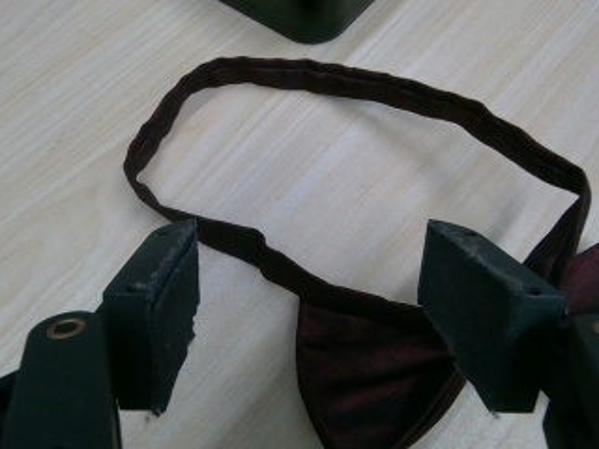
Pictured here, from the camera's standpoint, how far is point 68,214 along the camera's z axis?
0.163 meters

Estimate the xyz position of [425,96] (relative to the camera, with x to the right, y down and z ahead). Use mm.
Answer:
(52, -53, 172)

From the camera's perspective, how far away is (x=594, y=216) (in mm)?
159

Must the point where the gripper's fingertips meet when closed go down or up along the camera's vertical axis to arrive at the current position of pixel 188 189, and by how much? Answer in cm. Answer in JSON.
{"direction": "up", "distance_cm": 2.2}

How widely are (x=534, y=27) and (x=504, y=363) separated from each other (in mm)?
186

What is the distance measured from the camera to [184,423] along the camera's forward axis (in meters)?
0.132

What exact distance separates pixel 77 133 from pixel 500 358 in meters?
0.184

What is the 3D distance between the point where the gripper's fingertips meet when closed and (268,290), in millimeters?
42

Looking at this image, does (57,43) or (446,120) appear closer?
(446,120)

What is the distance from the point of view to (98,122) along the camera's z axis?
0.181m

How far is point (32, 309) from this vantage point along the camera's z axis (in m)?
0.148

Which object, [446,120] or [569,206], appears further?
[446,120]

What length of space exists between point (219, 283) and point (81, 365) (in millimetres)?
94

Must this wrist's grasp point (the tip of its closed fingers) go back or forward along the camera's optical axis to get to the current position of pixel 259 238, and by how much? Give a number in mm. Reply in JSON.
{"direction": "forward", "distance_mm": 39}

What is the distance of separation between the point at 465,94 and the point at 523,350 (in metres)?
0.140

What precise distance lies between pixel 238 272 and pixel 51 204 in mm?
87

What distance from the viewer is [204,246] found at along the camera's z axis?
157mm

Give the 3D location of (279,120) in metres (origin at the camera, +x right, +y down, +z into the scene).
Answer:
(-0.009, -0.046, 0.179)

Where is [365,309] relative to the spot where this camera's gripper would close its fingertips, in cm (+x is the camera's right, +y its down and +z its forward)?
(2.0, 2.2, 2.8)

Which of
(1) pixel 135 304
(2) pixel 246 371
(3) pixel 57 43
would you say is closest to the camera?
(1) pixel 135 304

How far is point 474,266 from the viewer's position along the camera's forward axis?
83 mm

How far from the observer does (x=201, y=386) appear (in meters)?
0.137

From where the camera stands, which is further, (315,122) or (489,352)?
(315,122)

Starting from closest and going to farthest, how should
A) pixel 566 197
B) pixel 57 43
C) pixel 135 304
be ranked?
1. pixel 135 304
2. pixel 566 197
3. pixel 57 43

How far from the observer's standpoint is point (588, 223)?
158 mm

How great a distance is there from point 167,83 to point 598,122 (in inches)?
7.43

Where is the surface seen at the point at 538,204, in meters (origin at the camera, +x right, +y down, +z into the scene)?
(0.091, -0.008, 0.161)
